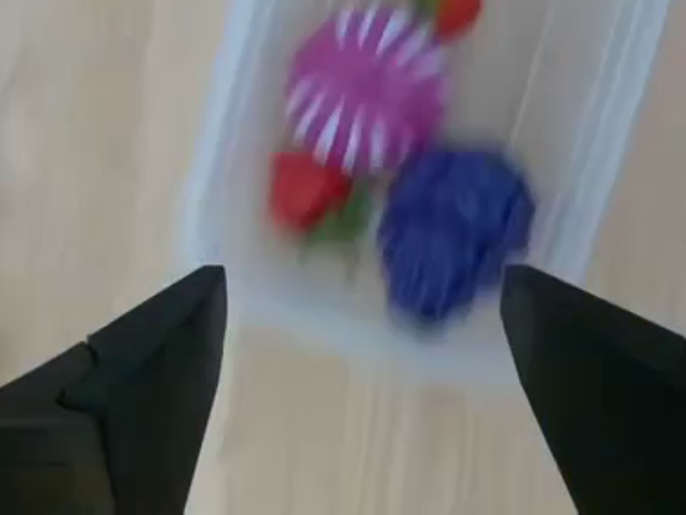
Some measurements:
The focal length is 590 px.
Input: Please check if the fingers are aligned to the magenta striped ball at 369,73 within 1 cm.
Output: no
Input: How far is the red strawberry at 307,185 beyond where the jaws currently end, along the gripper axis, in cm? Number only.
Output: 9.1
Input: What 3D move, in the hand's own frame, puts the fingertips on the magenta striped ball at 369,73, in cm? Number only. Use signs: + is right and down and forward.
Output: 0.6, -2.8, 8.8
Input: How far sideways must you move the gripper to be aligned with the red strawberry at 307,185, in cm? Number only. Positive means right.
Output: -1.3
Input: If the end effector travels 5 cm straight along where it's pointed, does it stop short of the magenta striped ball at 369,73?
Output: yes
